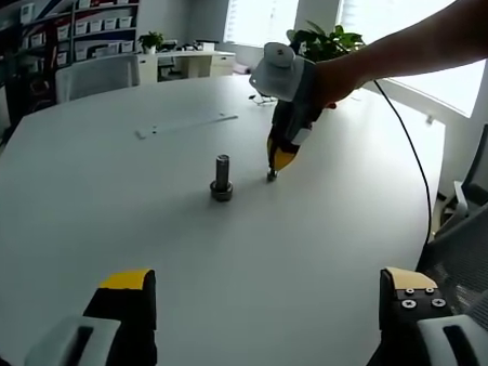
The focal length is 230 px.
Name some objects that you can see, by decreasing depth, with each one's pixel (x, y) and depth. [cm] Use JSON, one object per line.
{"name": "green potted plant", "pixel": [149, 42], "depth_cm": 245.3}
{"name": "green potted plant", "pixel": [314, 43], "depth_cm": 79.4}

